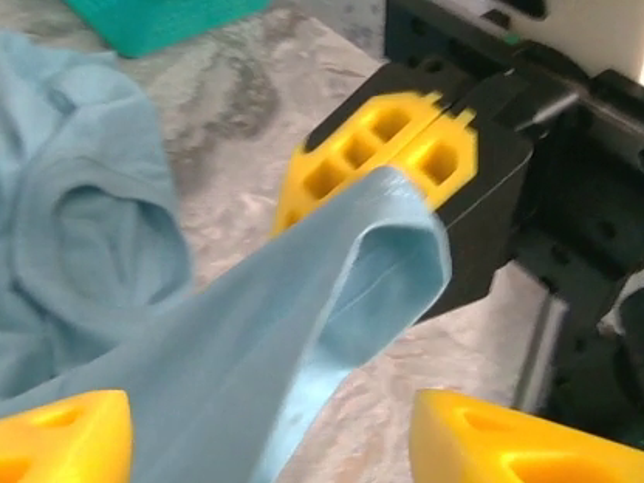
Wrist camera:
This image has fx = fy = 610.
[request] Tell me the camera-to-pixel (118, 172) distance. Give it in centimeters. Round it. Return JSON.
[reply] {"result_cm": 39}
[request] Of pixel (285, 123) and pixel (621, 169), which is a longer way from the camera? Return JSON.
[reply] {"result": "pixel (285, 123)"}
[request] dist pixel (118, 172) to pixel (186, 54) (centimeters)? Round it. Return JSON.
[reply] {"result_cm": 19}
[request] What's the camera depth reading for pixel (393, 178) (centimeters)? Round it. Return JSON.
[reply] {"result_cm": 13}
